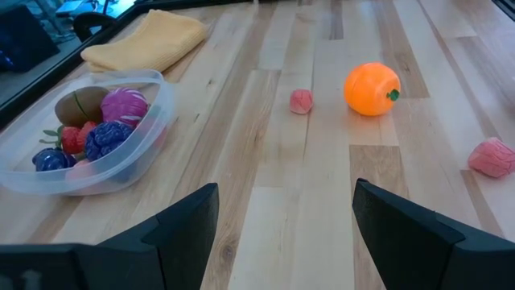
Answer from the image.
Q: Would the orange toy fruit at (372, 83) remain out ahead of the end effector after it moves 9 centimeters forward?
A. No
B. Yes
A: B
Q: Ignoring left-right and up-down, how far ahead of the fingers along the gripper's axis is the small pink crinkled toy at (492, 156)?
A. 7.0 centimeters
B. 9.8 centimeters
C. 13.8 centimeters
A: B
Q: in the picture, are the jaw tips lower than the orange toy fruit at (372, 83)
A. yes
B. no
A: A
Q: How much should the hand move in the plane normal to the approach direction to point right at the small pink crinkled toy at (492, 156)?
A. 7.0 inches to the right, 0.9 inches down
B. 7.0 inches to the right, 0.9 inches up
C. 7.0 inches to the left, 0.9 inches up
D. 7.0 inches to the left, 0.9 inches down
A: A
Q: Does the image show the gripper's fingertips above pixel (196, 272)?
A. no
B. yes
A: B
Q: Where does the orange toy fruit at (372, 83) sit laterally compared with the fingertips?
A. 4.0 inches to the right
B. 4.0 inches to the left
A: A
